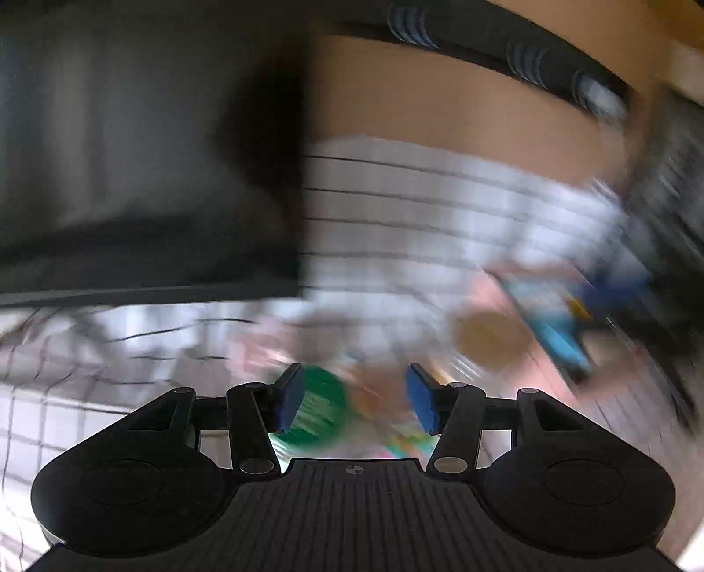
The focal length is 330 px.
Does the colourful tissue pack located at (x=405, y=445) fall at a range of less than 10cm from the camera? (Y/N)
Answer:
N
The green-lidded jar located at (x=321, y=409): less than 50cm from camera? (Y/N)
Answer:
Y
Does the gap between the lens and the spot at (x=455, y=304) exceed 90cm? (Y/N)
Answer:
N
How far does the camera sit from the spot at (x=420, y=179)? Reply in plain English.
Answer:
Maybe 38.9cm.
